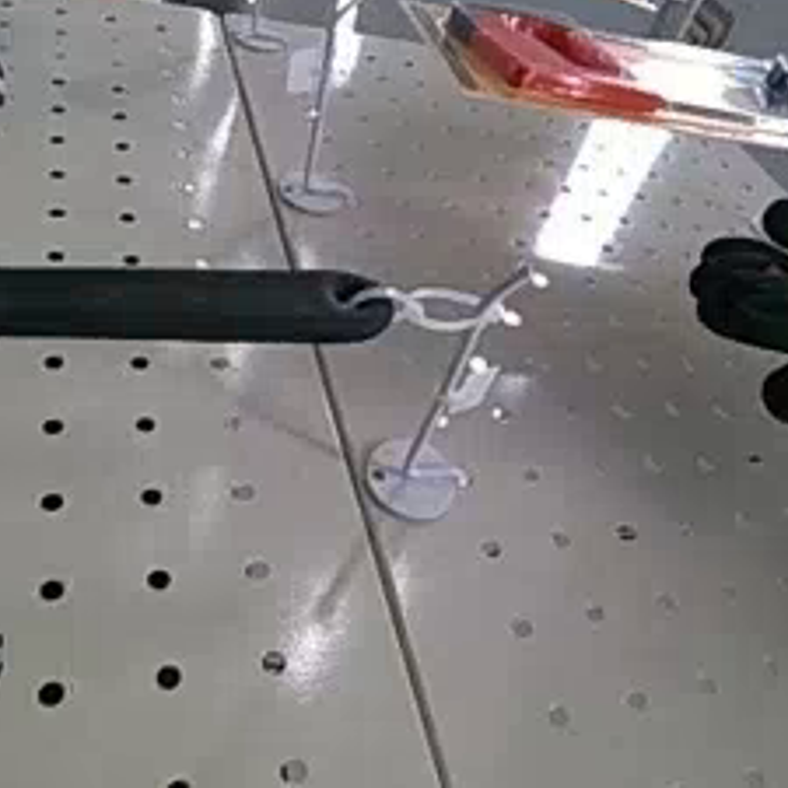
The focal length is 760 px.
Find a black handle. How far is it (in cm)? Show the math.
Location: (169, 306)
Endpoints: (159, 338), (161, 272)
Apparent span = sqrt((161 - 159)^2 + (338 - 272)^2) = 66 px
Actual span: about 1.5 cm
Depth = focal length * actual span / apparent span = 760 * 1.5 / 66 = 17.3 cm
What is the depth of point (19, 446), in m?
0.24
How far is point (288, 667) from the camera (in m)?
0.21
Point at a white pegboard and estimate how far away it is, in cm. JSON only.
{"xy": [78, 499], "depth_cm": 22.9}
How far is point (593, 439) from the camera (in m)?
0.31
